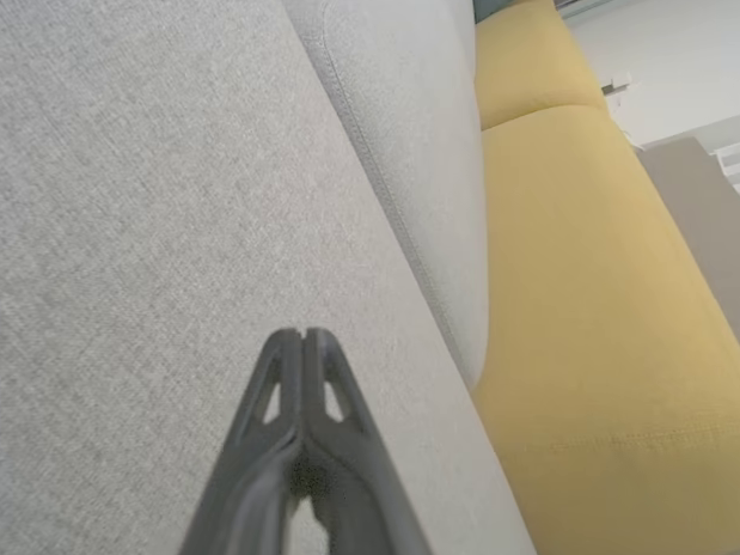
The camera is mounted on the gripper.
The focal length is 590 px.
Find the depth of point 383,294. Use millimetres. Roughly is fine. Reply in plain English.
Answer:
About 369 millimetres from the camera.
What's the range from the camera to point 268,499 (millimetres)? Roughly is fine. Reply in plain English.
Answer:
69 millimetres.
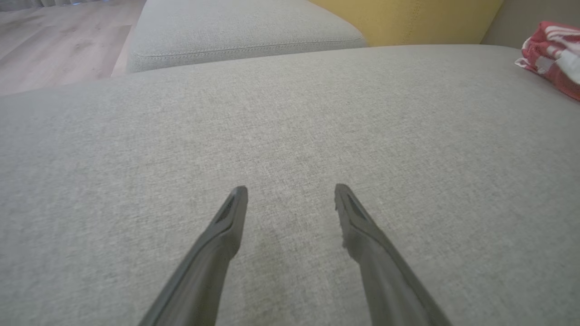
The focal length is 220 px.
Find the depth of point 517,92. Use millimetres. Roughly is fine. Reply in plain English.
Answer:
About 233 millimetres from the camera.
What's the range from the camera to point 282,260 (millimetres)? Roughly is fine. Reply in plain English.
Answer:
104 millimetres.
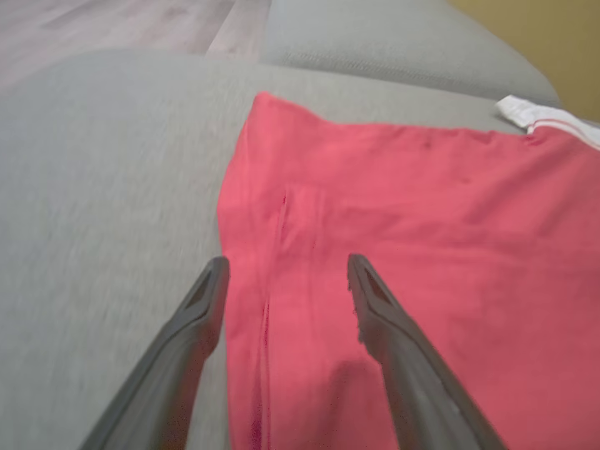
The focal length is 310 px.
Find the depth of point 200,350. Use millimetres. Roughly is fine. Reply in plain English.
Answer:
About 73 millimetres from the camera.
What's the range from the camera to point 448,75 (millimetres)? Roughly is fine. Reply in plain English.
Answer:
515 millimetres.
